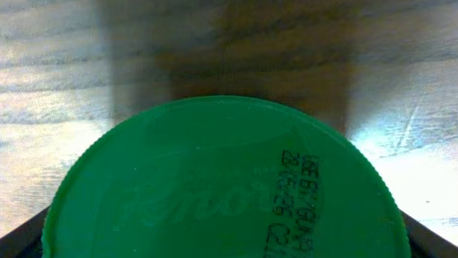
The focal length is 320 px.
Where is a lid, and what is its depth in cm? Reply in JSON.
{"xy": [221, 185], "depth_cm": 6.5}
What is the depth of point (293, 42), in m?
0.078
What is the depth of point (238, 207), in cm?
6.2
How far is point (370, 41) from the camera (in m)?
0.075
